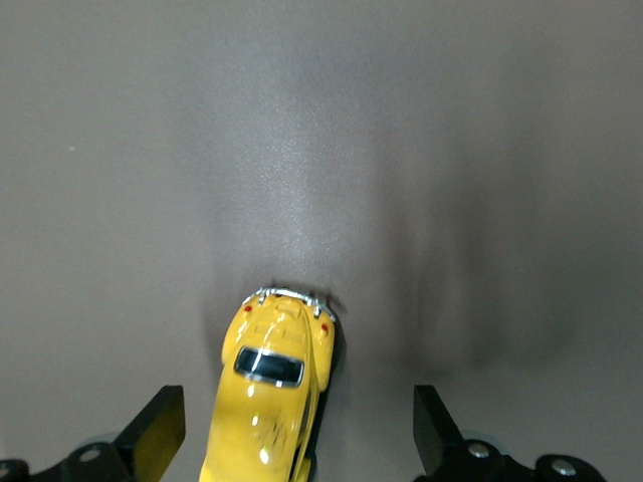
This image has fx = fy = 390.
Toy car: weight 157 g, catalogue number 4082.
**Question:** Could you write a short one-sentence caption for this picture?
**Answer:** A toy sits on a plain grey surface between the two open jaws of a gripper.

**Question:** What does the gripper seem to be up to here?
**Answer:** Probably picking up a toy car

**Question:** need distance pixel <413, 228> to pixel <326, 130>
Measure in centimeters. Return JSON.
**Answer:** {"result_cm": 5.3}

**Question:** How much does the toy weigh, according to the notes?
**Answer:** 157 g

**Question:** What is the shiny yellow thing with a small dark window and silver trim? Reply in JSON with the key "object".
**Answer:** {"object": "toy car"}

